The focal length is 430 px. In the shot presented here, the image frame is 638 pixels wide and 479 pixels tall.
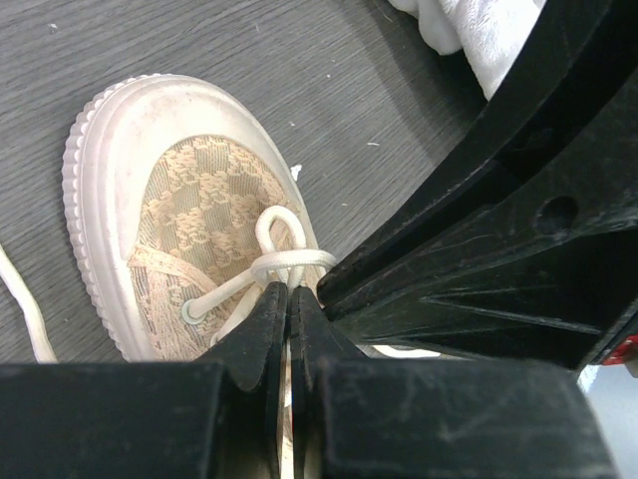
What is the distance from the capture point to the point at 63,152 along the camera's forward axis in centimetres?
17.3

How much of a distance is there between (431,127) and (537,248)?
23.5 cm

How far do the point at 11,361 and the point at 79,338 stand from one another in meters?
0.026

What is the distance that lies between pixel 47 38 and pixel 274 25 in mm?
119

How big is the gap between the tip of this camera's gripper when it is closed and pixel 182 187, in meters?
0.056

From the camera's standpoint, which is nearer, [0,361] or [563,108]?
[563,108]

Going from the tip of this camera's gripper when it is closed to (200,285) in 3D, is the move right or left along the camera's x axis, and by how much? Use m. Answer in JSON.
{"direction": "left", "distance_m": 0.032}

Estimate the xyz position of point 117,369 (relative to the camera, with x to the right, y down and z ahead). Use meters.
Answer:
(-0.016, 0.010, 0.033)

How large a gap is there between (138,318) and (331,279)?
6.7cm

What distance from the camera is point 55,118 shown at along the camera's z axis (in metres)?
0.173

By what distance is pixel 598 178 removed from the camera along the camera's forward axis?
0.088 metres

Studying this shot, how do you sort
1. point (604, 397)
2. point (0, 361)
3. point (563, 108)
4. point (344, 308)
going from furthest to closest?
point (604, 397)
point (0, 361)
point (344, 308)
point (563, 108)

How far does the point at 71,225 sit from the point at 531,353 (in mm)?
164

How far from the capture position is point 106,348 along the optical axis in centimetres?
17.5

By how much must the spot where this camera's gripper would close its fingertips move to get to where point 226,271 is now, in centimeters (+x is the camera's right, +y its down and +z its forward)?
(-2.7, -0.5, 2.9)

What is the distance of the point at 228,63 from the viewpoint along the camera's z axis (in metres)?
0.224

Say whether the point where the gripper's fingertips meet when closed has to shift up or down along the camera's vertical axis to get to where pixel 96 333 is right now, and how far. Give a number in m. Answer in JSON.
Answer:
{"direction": "down", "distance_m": 0.021}

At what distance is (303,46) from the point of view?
0.255 m

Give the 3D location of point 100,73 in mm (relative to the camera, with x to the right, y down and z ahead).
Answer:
(-97, -74, 185)

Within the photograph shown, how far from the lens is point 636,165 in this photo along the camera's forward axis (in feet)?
0.267

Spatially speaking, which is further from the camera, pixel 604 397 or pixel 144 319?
pixel 604 397

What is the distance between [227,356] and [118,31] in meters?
0.177

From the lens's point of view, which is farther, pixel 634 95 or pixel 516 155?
pixel 516 155

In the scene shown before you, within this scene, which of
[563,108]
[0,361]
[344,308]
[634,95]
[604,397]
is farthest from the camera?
[604,397]

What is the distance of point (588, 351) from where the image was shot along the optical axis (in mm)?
123

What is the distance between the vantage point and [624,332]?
0.117 m

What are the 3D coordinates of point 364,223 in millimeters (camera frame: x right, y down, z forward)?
(27, -10, 269)
